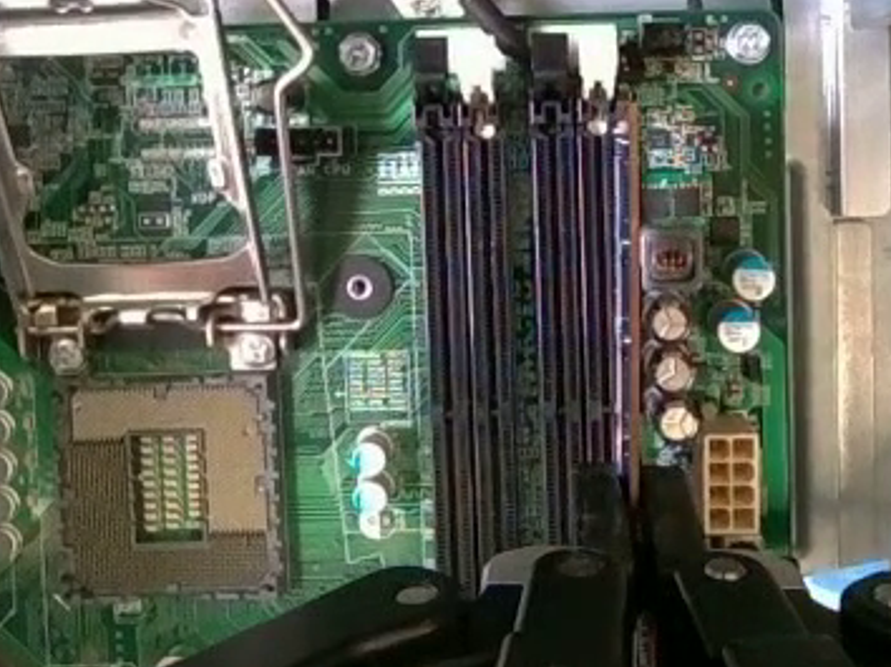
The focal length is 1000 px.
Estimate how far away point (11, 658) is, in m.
0.191
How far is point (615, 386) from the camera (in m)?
0.181
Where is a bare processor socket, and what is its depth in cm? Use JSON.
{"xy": [172, 489], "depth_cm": 18.9}
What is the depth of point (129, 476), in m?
0.187
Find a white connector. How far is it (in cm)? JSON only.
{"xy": [731, 479], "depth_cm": 17.8}
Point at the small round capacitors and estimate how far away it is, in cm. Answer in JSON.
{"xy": [673, 371], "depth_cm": 17.7}
